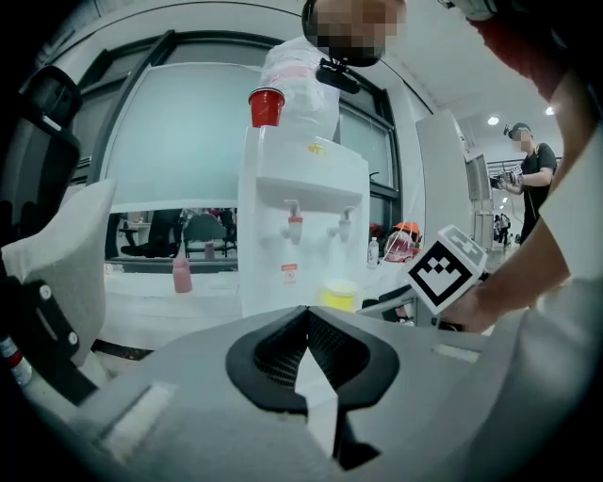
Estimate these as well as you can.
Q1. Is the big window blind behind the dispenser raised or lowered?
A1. Mostly lowered

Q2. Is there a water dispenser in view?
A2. Yes, a white one

Q3. Estimate depth: the point at 357,296. [cm] Leave out the unit.
A3. 33.5

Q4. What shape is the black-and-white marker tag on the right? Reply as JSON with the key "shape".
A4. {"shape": "square"}

Q5. How far away from the viewer does the point at 415,213 sit (cm)? Leave out the unit.
A5. 115.1

Q6. For this image, determine the depth of the red cup at pixel 266,106. [cm] Leave out the unit.
A6. 19.6

Q7. How far into the scene is the point at 252,312, counting from the camera (cm)? Leave out the unit.
A7. 22.6

